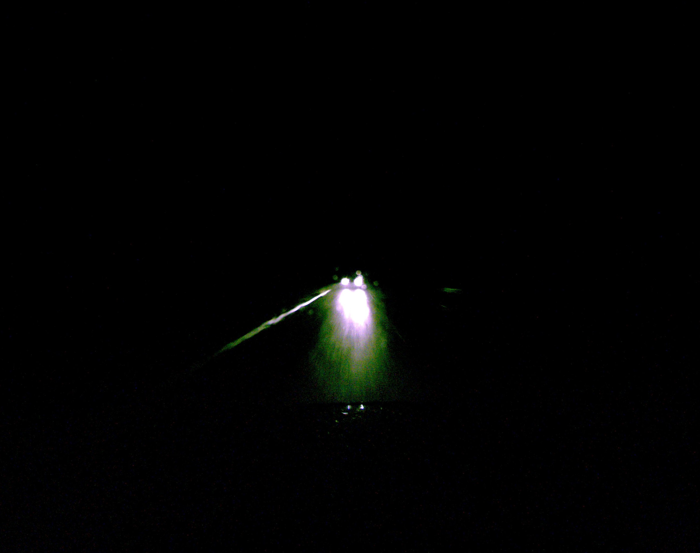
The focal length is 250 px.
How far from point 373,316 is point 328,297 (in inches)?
350

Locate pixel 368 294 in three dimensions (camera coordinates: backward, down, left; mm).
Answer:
(-20084, 1210, -1415)

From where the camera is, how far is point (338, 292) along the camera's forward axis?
23.5 metres

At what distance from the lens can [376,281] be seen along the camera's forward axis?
135ft

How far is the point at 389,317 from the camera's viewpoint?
9.50m

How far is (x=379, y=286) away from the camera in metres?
30.6

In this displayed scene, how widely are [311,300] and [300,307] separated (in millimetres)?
2917

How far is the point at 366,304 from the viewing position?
45.4 feet

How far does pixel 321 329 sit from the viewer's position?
7.78 m

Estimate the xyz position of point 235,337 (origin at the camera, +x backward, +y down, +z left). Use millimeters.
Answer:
(-6372, 1508, 3005)

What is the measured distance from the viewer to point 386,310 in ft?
37.3

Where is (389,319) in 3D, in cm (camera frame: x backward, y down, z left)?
(-917, 151, -141)

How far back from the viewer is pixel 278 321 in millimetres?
9032

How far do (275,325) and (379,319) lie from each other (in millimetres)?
3745

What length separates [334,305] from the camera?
44.9 feet

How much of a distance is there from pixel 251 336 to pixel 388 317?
5.02 metres
